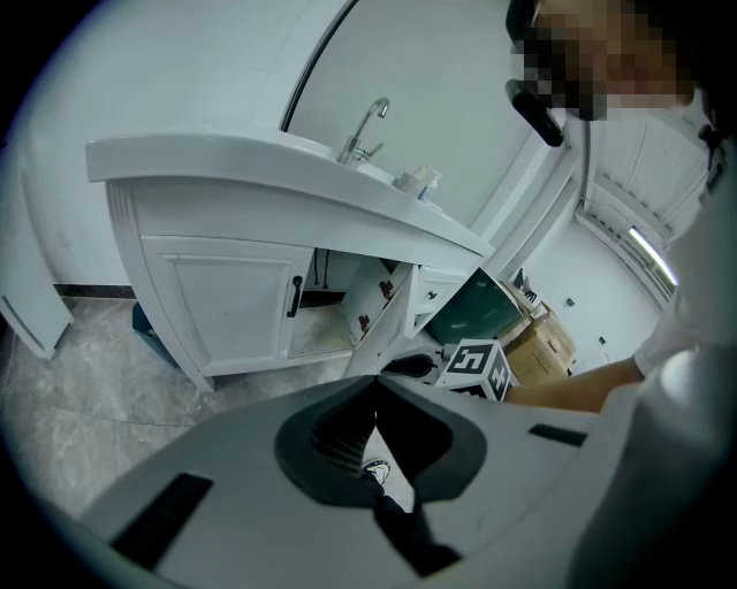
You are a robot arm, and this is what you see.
depth reading for the faucet located at <350, 146>: 506 mm
camera range to the spot at pixel <510, 323>: 880 mm
camera range to the spot at pixel <333, 364>: 823 mm
